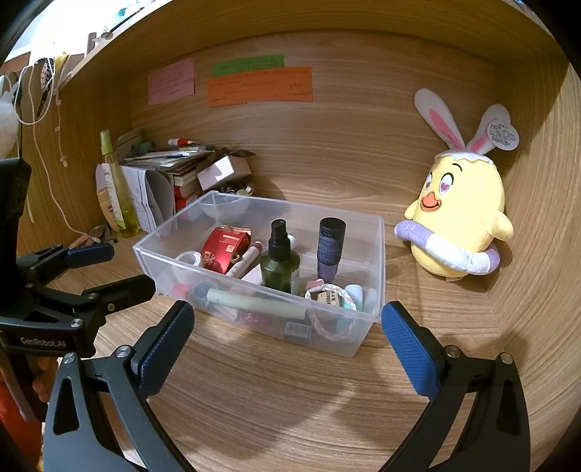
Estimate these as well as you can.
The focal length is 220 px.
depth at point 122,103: 37.5 centimetres
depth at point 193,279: 20.1 centimetres
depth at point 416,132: 28.8 centimetres
